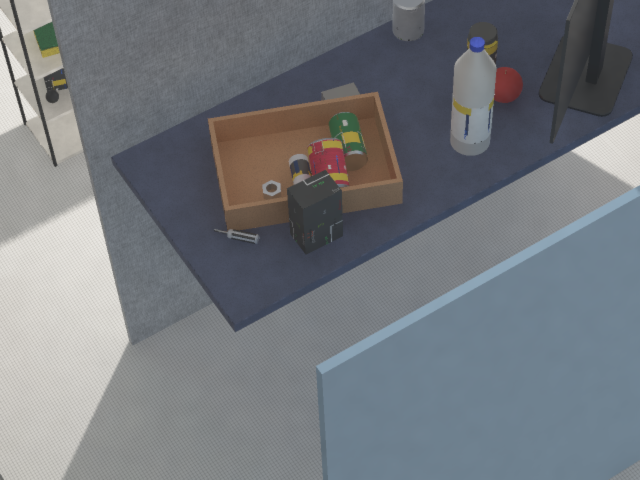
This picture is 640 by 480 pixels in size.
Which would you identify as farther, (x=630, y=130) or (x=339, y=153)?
(x=630, y=130)

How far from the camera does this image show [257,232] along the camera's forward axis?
10.716 feet

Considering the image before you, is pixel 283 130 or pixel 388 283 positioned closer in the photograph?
pixel 283 130

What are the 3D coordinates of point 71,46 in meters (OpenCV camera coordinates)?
(-0.534, -0.416, 3.300)

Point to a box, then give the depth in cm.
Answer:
(315, 211), 313.1 cm

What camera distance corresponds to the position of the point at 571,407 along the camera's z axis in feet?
11.323

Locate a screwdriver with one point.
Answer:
[240, 235]

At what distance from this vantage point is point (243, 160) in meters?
3.382

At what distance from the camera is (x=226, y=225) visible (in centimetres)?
327.5

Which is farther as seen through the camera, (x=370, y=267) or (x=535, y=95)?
(x=370, y=267)

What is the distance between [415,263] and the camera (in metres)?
4.367

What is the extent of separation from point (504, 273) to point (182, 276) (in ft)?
4.930

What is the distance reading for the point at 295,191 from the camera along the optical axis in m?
3.128

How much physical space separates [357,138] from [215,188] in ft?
1.073

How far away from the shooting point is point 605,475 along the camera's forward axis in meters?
3.905

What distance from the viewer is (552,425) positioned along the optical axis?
136.32 inches

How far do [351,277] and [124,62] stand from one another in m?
1.171

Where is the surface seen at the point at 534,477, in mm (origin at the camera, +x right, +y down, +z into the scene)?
(507, 561, 3629)

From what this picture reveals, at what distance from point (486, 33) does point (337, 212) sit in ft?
1.824
